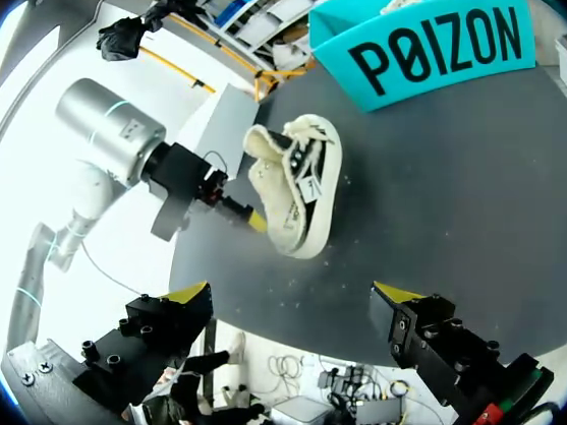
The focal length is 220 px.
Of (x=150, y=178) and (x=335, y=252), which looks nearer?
(x=150, y=178)

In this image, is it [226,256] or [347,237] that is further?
[226,256]

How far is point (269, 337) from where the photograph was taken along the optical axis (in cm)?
32.4

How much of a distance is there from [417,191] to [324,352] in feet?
0.822

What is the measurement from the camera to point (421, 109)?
26.0cm

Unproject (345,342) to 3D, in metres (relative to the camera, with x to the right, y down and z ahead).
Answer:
(0.079, 0.170, 0.236)

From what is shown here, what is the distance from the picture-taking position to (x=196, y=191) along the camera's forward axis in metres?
0.245

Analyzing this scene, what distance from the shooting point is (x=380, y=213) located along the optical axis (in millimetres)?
268

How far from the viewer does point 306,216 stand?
0.297 metres

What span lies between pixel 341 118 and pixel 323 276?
0.953ft

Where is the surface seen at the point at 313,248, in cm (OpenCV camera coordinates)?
(4.2, 5.1, 30.2)

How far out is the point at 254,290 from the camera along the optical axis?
386 millimetres

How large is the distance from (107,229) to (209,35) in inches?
75.14

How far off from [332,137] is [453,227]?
234mm

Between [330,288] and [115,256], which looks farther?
[115,256]

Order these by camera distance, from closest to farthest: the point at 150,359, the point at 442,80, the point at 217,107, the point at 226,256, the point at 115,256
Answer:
the point at 150,359, the point at 442,80, the point at 226,256, the point at 217,107, the point at 115,256

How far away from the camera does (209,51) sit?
1704mm

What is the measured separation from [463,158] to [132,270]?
1.769 metres

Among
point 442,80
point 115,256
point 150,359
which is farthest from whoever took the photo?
point 115,256

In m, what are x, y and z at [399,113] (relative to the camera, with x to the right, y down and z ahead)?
(0.188, -0.163, 0.289)

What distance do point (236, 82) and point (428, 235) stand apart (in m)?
2.465

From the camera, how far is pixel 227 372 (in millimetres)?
1374

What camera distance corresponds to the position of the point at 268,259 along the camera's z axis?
0.389 metres
